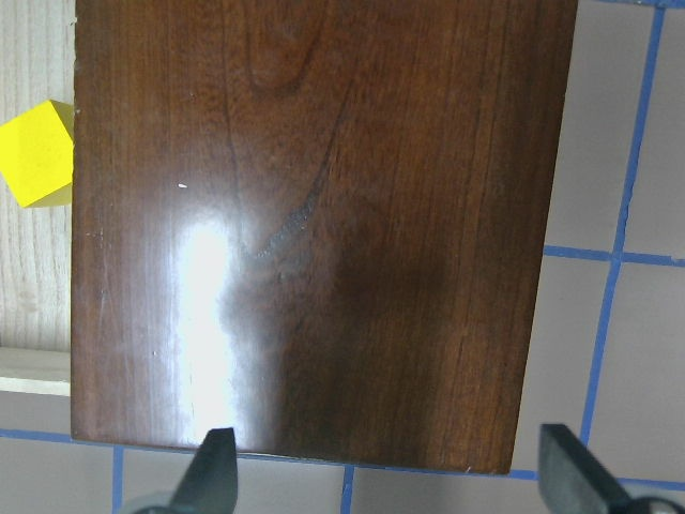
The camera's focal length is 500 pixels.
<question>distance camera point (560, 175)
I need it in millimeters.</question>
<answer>481</answer>
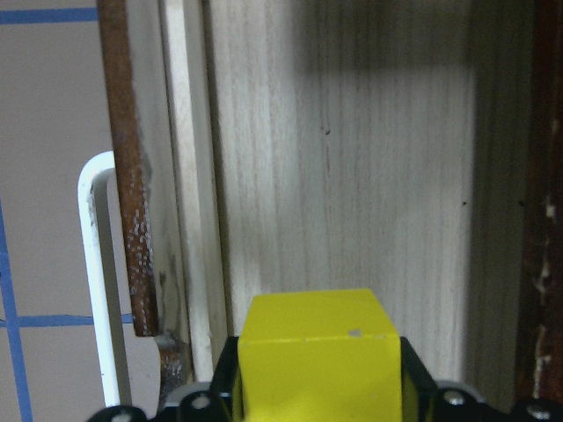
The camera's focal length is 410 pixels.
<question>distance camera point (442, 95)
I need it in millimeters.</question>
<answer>196</answer>
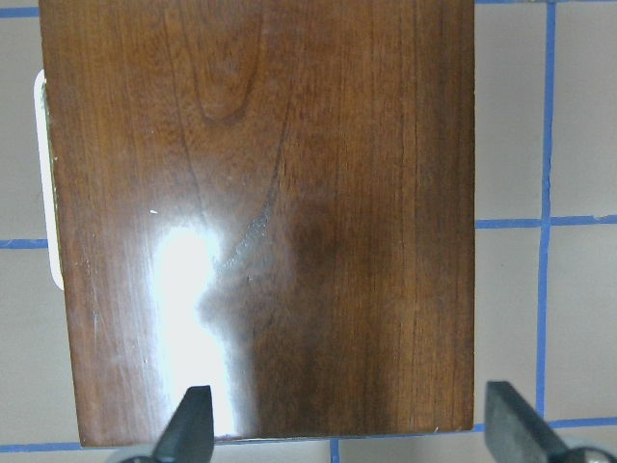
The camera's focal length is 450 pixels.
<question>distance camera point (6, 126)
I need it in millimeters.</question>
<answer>478</answer>
